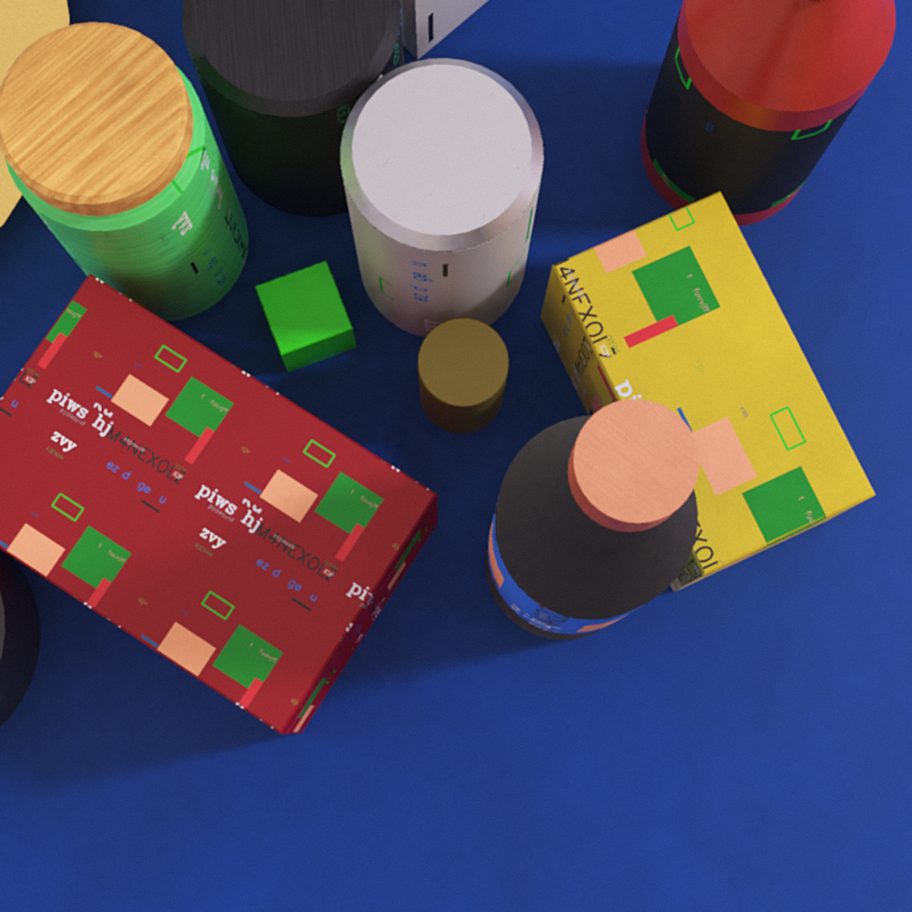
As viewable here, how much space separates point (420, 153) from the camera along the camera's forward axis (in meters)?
0.49

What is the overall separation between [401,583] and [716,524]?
0.430ft

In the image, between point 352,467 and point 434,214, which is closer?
point 434,214

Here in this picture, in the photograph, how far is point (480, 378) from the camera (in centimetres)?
54.8

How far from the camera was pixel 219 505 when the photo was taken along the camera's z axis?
1.689 feet

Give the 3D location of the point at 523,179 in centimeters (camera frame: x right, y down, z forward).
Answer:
(2.2, -8.9, 48.8)

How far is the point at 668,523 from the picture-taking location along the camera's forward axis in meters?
0.42

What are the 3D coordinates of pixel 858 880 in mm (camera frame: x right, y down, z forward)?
(151, 159, 569)

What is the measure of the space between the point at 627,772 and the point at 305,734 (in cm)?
12.3

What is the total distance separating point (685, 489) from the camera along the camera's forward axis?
360mm

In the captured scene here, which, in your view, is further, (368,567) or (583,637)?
(583,637)

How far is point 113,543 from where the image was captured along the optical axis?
1.681ft

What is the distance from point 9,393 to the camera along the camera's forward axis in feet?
1.71

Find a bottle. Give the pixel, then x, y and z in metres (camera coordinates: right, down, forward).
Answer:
[594, 519], at (0.034, 0.016, 0.374)

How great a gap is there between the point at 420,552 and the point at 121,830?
6.04 inches

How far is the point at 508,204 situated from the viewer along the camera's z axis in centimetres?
48.6

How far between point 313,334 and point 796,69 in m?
0.20

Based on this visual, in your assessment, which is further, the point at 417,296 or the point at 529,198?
the point at 417,296
